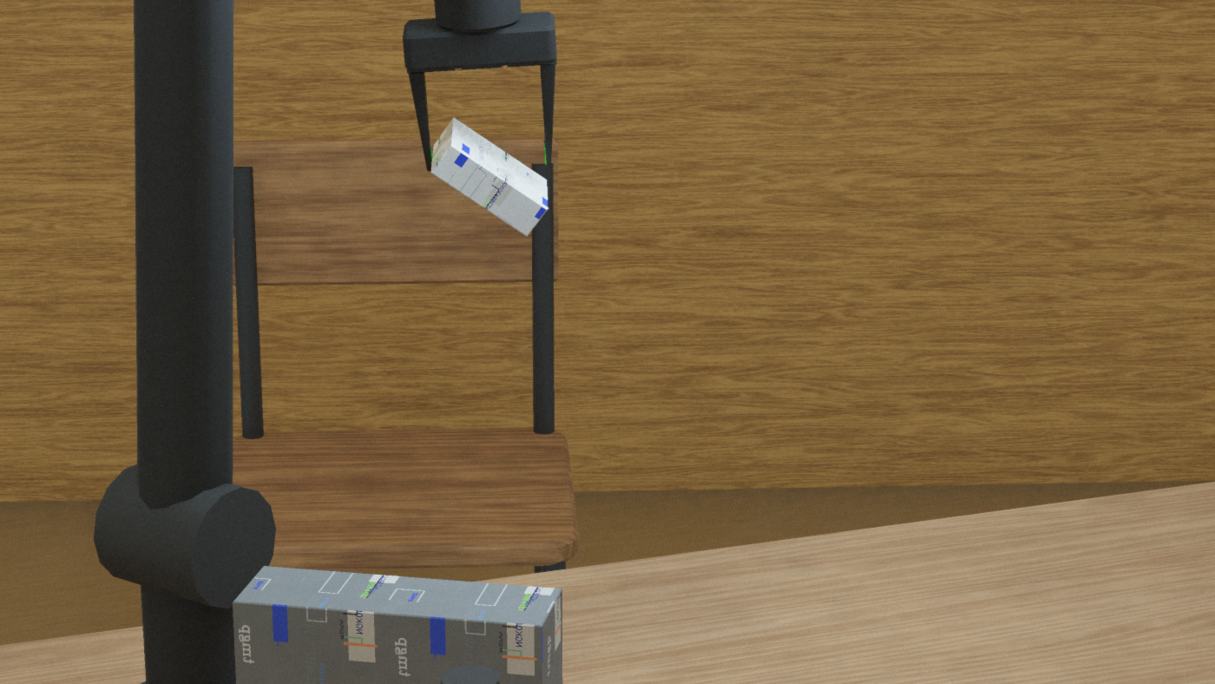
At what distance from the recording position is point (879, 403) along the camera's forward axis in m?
4.352

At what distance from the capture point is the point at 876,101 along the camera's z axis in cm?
419.3

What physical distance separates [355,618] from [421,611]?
0.132 ft

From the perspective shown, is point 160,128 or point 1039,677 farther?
point 1039,677

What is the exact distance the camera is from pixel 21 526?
420.4cm

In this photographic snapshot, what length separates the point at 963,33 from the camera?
416.8 cm

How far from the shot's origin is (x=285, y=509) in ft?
9.828

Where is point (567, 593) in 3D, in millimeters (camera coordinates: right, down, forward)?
(-32, 199, 1970)

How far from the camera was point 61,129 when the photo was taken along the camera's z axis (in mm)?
4132

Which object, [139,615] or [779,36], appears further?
[779,36]

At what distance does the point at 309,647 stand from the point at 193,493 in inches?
6.52

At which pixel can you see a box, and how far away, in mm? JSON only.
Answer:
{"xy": [489, 177], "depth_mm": 1843}

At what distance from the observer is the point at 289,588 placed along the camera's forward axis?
153.8 centimetres

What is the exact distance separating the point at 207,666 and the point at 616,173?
260.6 cm

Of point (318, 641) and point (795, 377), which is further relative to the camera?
point (795, 377)

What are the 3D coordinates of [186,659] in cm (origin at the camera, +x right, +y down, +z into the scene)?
(-28.0, 21.1, 165.7)

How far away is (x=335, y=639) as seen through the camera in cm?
151.2

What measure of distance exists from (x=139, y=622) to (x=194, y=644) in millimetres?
2220
